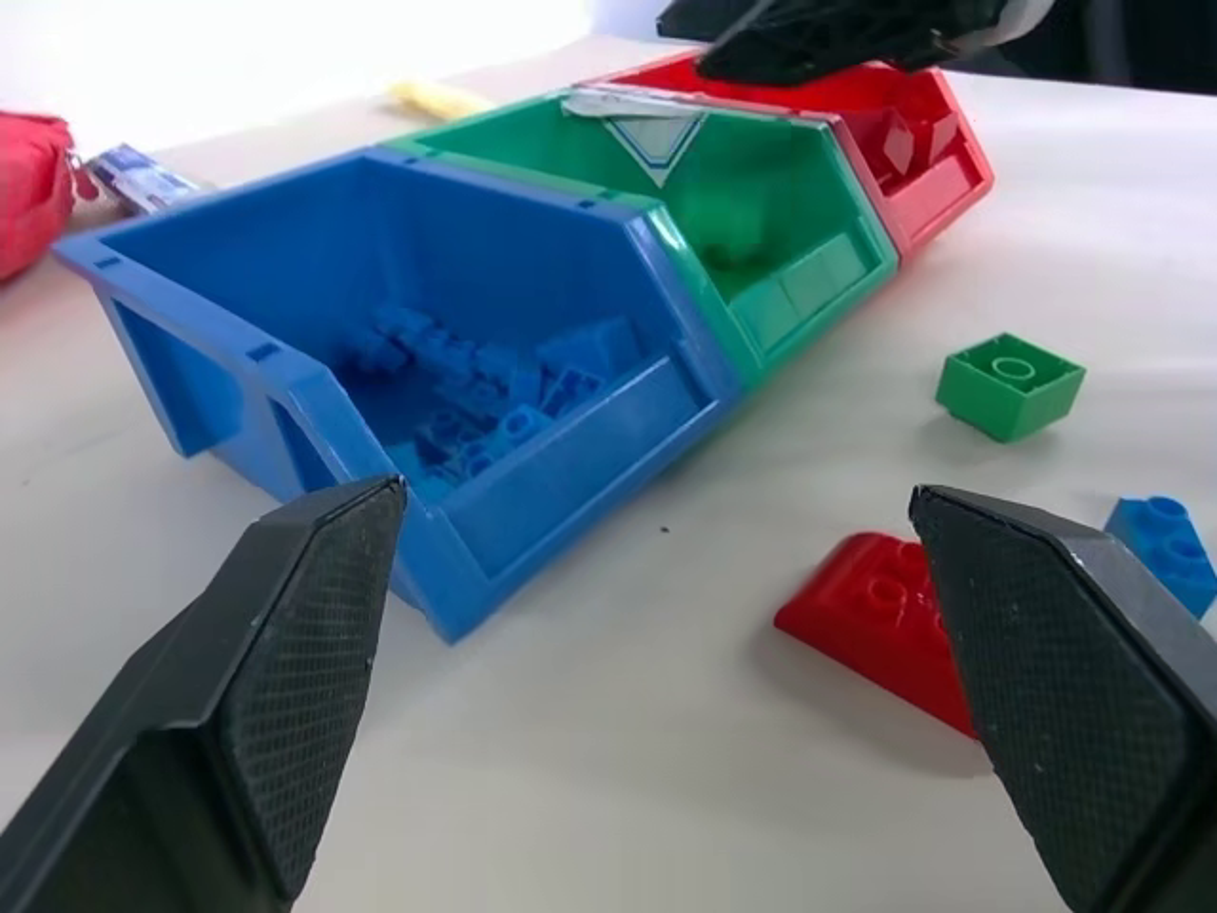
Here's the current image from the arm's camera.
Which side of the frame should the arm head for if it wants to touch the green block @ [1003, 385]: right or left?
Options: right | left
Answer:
right
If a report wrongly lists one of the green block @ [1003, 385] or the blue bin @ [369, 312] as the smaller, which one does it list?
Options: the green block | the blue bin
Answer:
the blue bin
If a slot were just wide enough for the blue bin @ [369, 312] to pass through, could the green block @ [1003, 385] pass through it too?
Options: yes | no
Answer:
yes
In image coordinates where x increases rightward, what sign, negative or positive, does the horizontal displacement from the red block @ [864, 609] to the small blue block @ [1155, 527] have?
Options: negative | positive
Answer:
positive
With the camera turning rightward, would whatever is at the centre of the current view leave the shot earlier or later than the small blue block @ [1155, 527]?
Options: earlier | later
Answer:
earlier
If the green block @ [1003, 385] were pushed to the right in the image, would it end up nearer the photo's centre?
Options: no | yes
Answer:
no
